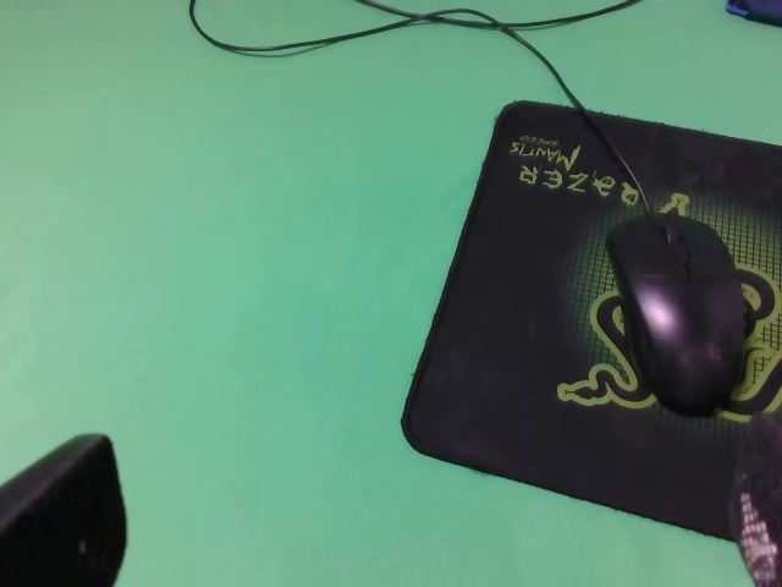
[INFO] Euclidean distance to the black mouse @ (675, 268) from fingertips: 29 centimetres.
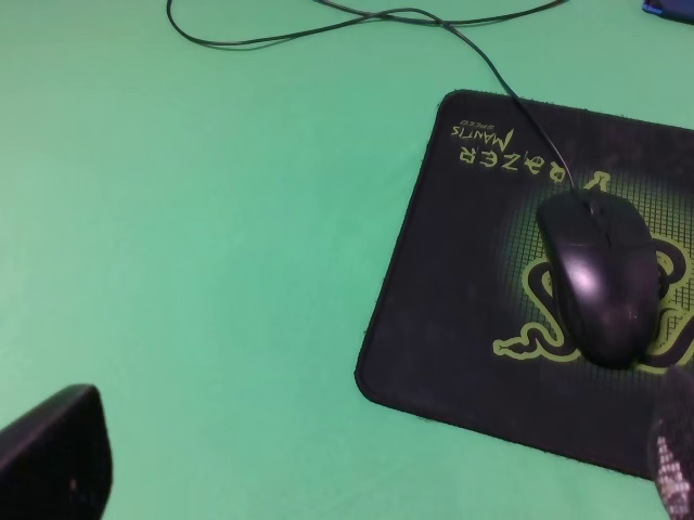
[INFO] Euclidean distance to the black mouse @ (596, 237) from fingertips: 29 centimetres.
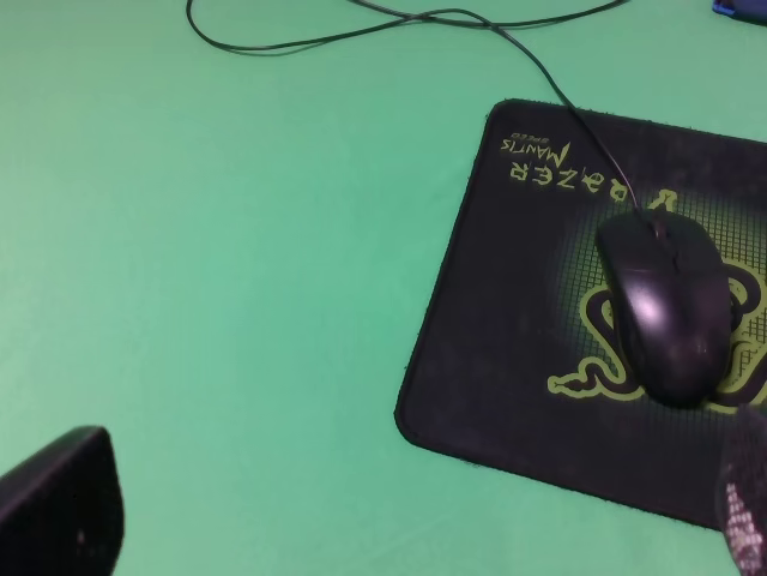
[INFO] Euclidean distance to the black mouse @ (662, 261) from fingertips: 29 centimetres.
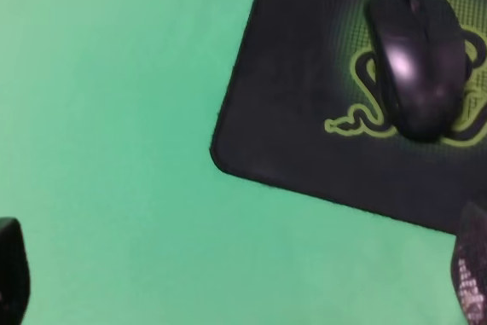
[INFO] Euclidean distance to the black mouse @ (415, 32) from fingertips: 27 centimetres.
